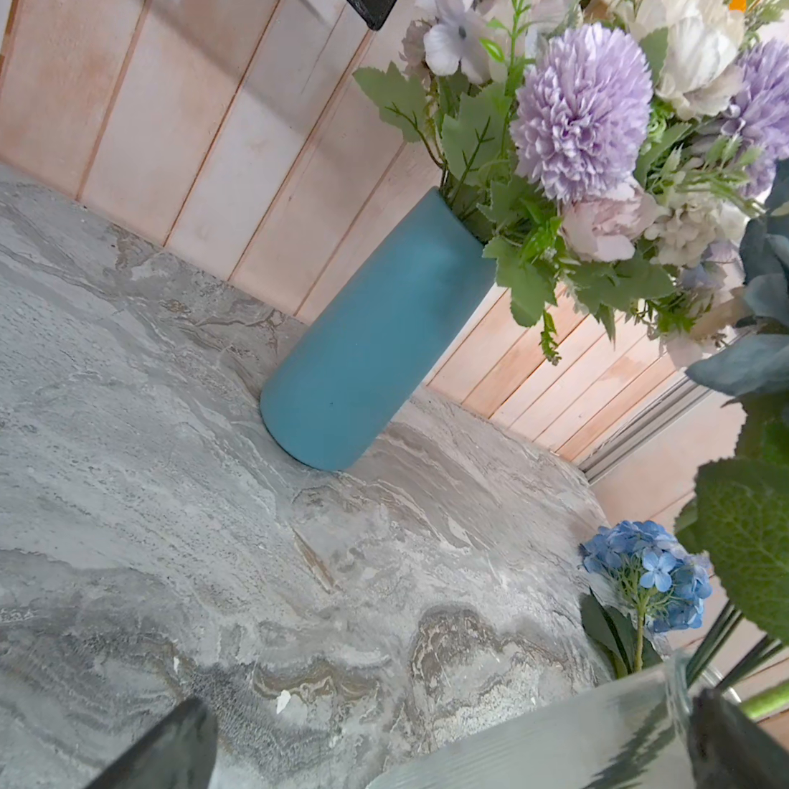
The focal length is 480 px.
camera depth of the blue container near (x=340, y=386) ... 36.1 cm.
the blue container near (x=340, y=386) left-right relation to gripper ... Left.
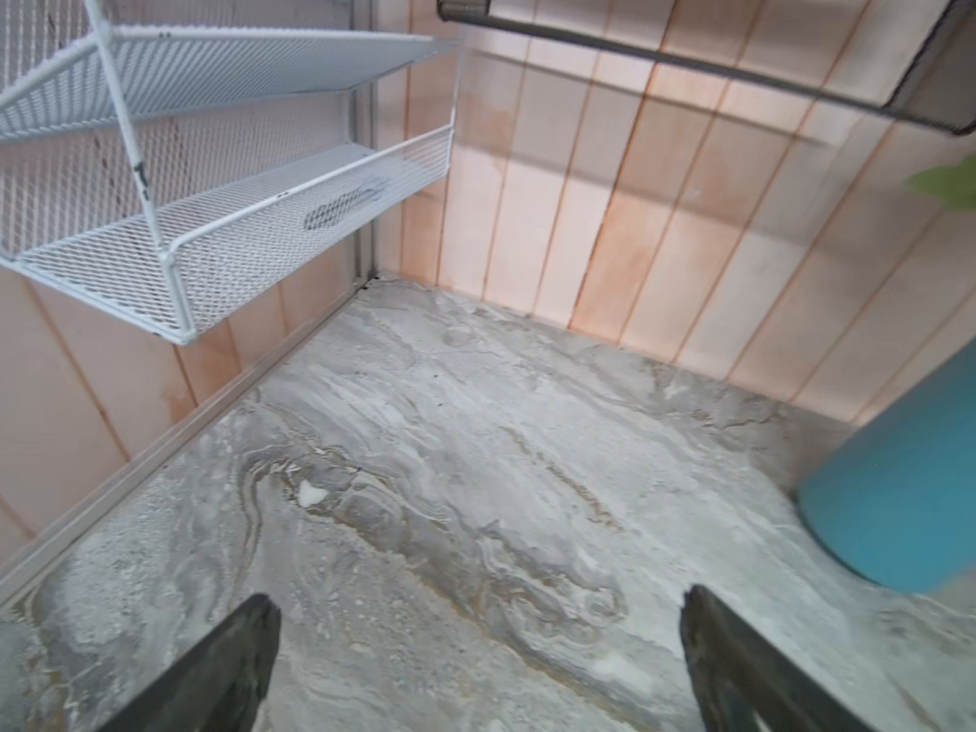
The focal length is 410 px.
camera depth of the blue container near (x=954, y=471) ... 25.4 cm.
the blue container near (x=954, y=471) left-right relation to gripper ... Right.
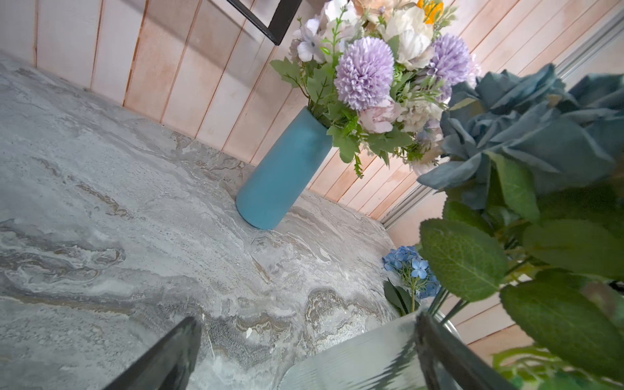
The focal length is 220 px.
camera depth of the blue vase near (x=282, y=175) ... 36.3 cm.
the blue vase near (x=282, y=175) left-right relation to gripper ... Left.
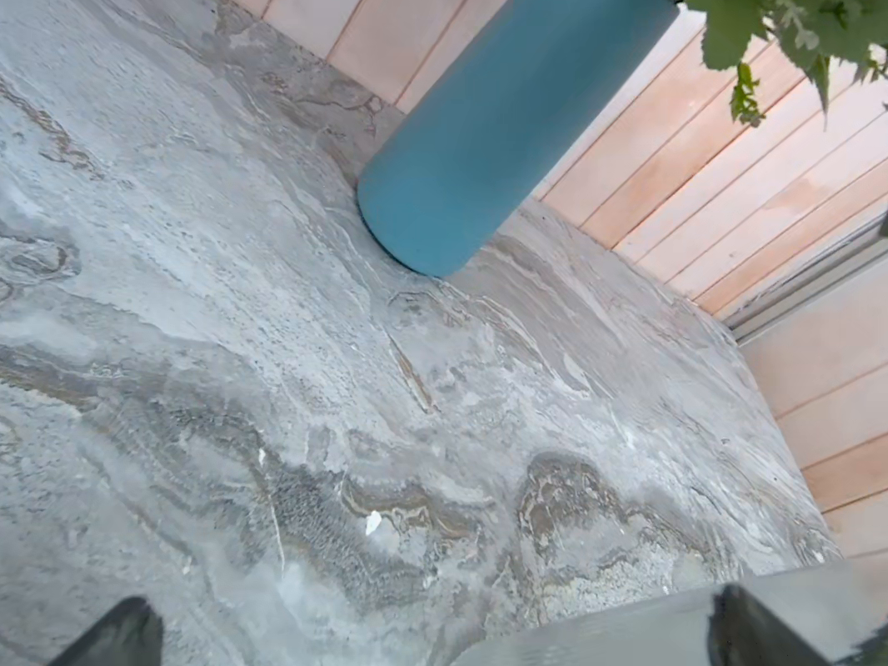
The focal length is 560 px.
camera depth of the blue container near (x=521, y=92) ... 31.7 cm.
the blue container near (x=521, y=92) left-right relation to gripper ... Right.
